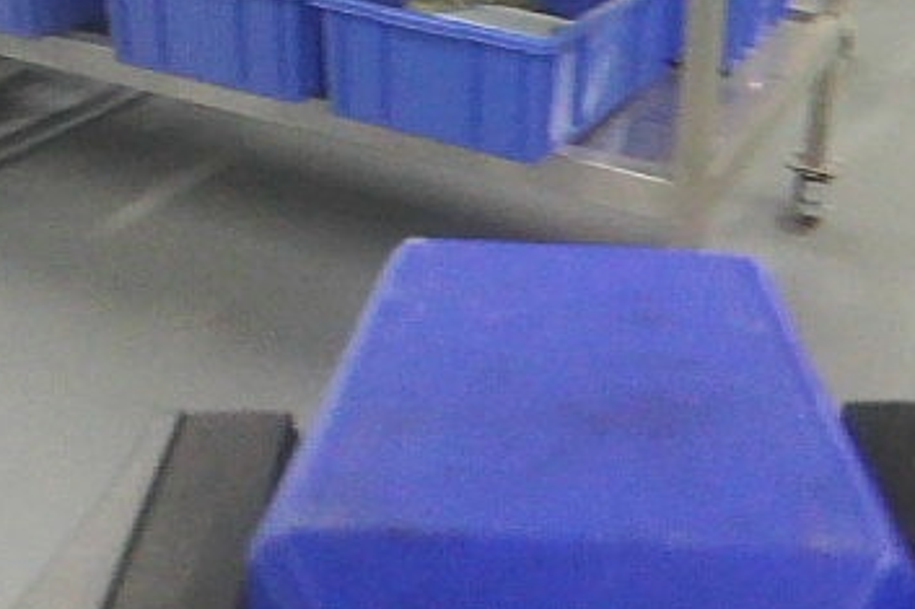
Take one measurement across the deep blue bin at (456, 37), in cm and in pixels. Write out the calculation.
Physical size ≈ 51.3 cm
Edge pixels: (324, 20), (666, 66)
Size in the image = √((666 − 324)² + (66 − 20)²) = 345 px
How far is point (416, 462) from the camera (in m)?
0.090
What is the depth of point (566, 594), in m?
0.080
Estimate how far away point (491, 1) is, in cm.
202.0
